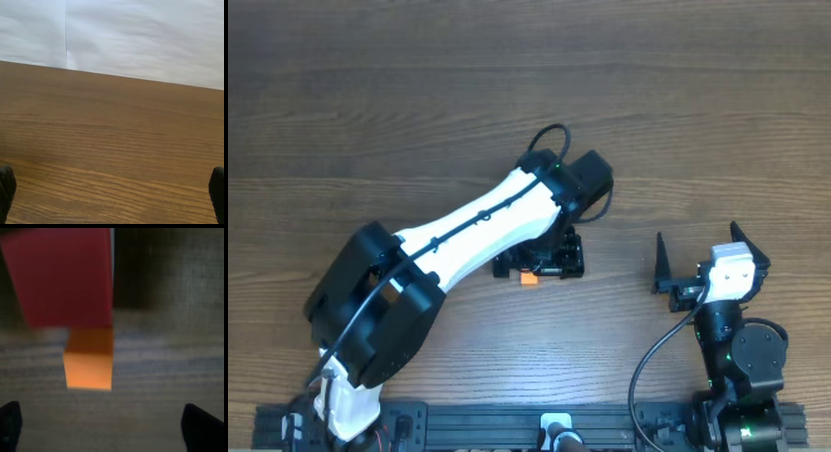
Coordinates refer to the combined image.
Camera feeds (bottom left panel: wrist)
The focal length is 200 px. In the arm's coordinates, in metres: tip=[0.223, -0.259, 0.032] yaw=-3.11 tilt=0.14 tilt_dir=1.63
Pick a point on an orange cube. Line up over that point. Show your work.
Orange cube: pixel (88, 366)
Where the gripper would land: (101, 389)
Offset right in the picture: about -0.005 m
Offset up in the picture: about 0.016 m
Picture right, in the arm's axes = (cos(yaw), sin(yaw)) = (cos(-3.11), sin(-3.11)) = (-1.000, -0.032)
Picture up, in the arm's axes = (-sin(yaw), cos(yaw)) = (0.032, -1.000)
Move = offset right * picture right + offset up * picture up = -0.005 * (-1.000, -0.032) + 0.016 * (0.032, -1.000) = (0.006, -0.016) m
Target = tip + move = (0.223, -0.259) + (0.006, -0.016) = (0.229, -0.275) m
Distance to move = sqrt(0.006^2 + (-0.016)^2) = 0.017 m
Lined up before moving (within 0.02 m)? 0.017 < 0.02, so yes
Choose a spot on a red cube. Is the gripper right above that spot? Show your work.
Red cube: pixel (63, 278)
Where the gripper would land: (101, 389)
Offset right in the picture: about -0.006 m
Offset up in the picture: about 0.068 m
Picture right, in the arm's axes = (cos(yaw), sin(yaw)) = (cos(-3.11), sin(-3.11)) = (-1.000, -0.032)
Picture up, in the arm's axes = (-sin(yaw), cos(yaw)) = (0.032, -1.000)
Move = offset right * picture right + offset up * picture up = -0.006 * (-1.000, -0.032) + 0.068 * (0.032, -1.000) = (0.008, -0.068) m
Target = tip + move = (0.223, -0.259) + (0.008, -0.068) = (0.231, -0.327) m
Distance to move = sqrt(0.008^2 + (-0.068)^2) = 0.068 m
Lined up (within 0.02 m)? 0.068 >= 0.02, so no
